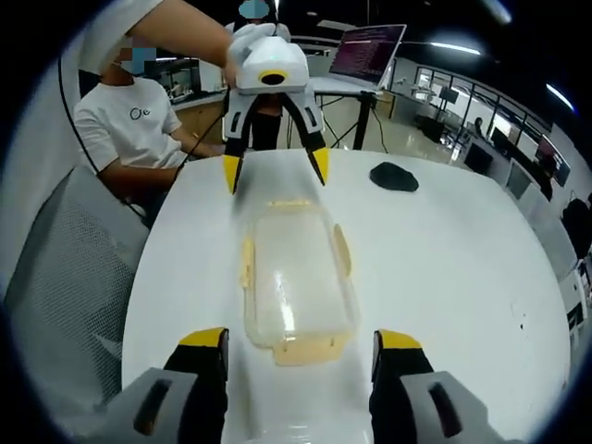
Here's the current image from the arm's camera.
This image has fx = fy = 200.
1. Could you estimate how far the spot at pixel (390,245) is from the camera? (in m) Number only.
0.240
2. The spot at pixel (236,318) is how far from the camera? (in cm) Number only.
17.2
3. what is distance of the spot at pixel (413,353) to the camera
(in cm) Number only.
7.0
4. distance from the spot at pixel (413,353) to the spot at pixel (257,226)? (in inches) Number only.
8.8
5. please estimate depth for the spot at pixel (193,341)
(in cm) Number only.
8.0
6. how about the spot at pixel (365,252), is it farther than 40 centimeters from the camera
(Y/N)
N.
